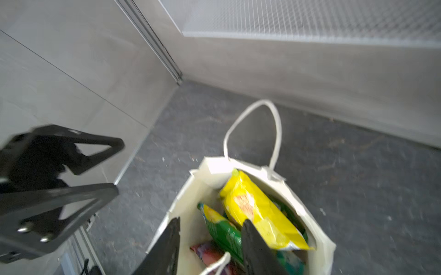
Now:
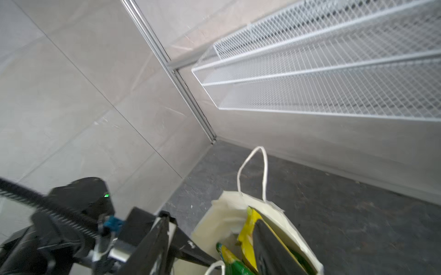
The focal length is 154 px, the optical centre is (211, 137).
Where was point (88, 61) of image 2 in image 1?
out of view
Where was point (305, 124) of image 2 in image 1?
[293, 57]
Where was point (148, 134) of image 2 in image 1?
[86, 76]
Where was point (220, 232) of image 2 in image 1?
[202, 193]
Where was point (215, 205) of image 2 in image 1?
[196, 175]
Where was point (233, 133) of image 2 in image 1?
[202, 70]
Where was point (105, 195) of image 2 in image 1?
moved
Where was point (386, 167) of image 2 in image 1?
[365, 104]
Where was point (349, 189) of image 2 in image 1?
[325, 128]
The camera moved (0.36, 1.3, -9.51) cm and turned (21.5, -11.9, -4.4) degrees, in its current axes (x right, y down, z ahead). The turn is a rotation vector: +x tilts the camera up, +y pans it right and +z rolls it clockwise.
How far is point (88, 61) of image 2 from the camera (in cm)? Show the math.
Same point in image 1: out of view, so can't triangulate
Depth by eye: about 55.0 cm
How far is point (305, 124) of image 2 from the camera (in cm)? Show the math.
Same point in image 1: (293, 57)
Lens distortion: small, but non-square pixels can throw off triangulation
Depth by eye: about 44.2 cm
